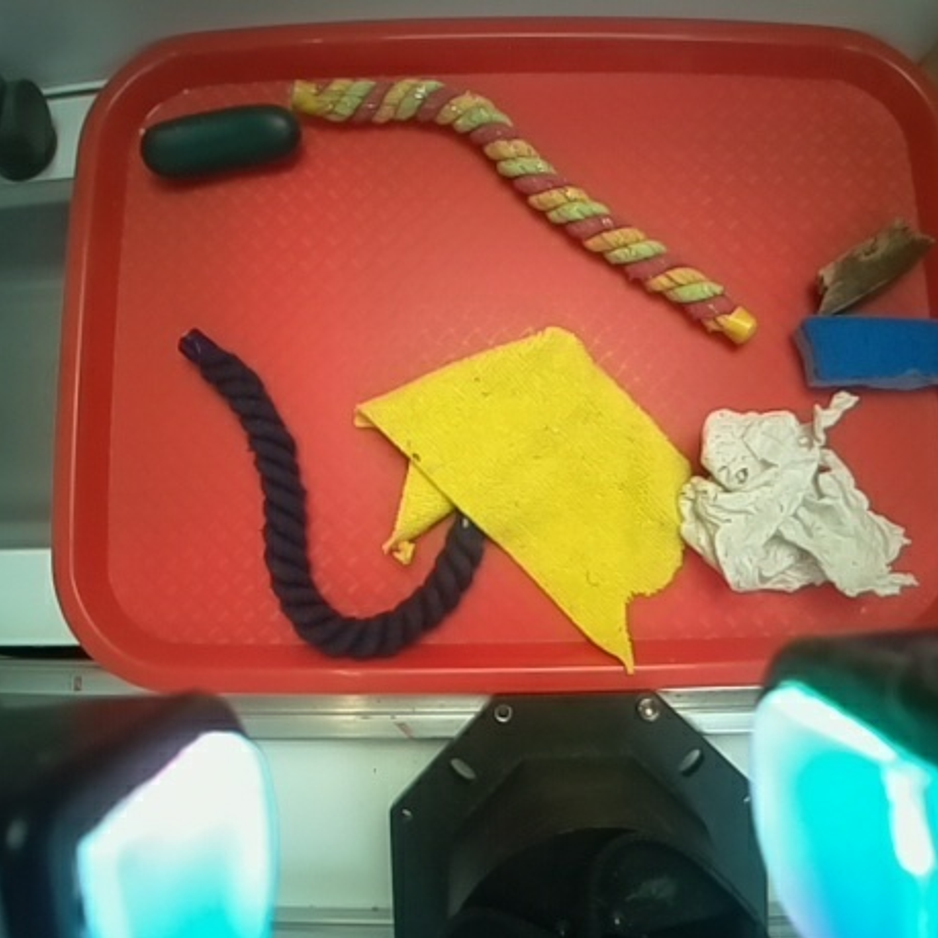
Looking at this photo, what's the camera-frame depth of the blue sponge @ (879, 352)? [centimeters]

28.5 centimeters

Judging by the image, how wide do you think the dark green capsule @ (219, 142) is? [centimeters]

2.7 centimeters

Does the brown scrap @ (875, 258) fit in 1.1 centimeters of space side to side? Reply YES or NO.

NO

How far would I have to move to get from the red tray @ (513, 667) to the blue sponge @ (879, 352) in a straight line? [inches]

8.1 inches

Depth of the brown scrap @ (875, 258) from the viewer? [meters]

0.280 meters

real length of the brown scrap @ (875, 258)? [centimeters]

5.0 centimeters

